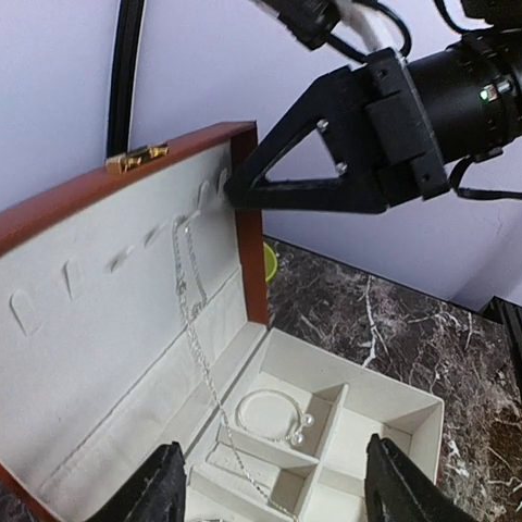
To sit in the horizontal centre of the image, should the box seen at <66, 374> move right or left? Answer in JSON.
Answer: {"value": "right"}
Based on this photo, does the end effector appear right of the pearl seen at <296, 439>? Answer in JSON.
Answer: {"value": false}
Taking the box seen at <66, 374> as the reference, is the pearl seen at <296, 439> farther or closer from the camera's point of view? Answer in JSON.
Answer: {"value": "farther"}
